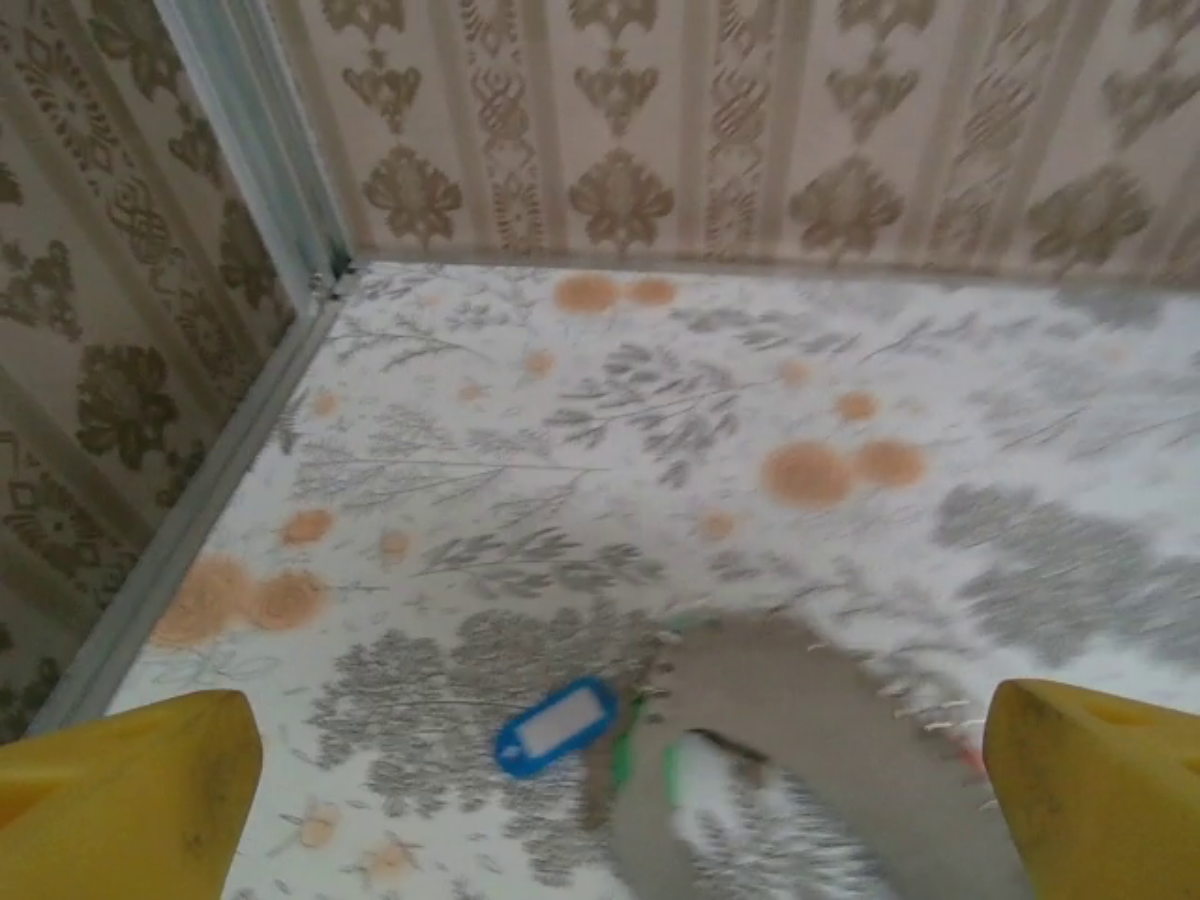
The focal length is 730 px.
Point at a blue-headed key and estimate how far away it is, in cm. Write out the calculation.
Position in the image: (557, 724)
Opposite edges: (495, 759), (617, 694)
Size in pixels = √((617 - 495)² + (759 - 694)²) = 138 px
Actual size ≈ 5.1 cm
Depth = focal length × actual size / size in pixels = 730 × 5.1 / 138 = 27.0 cm
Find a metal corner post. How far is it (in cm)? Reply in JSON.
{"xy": [263, 150], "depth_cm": 45.1}
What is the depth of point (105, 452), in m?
0.37
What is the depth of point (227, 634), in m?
0.31
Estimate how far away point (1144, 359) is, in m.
0.39
